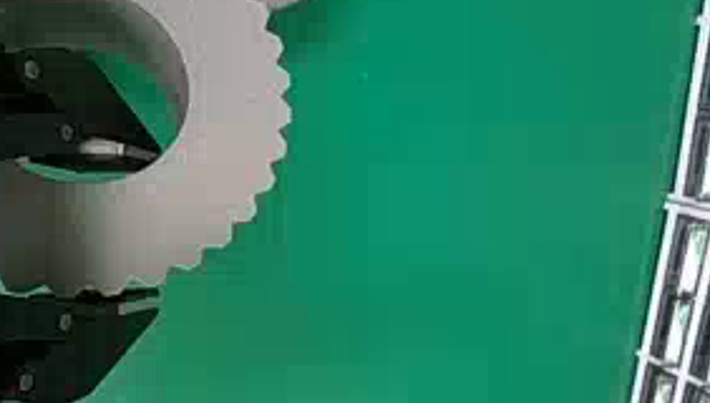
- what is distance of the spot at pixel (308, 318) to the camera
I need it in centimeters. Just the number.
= 34.5
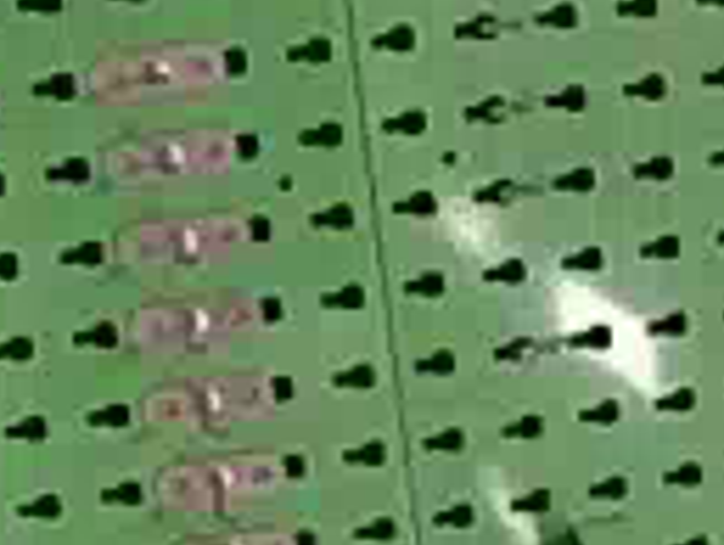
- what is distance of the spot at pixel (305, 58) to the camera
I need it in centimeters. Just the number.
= 72.3
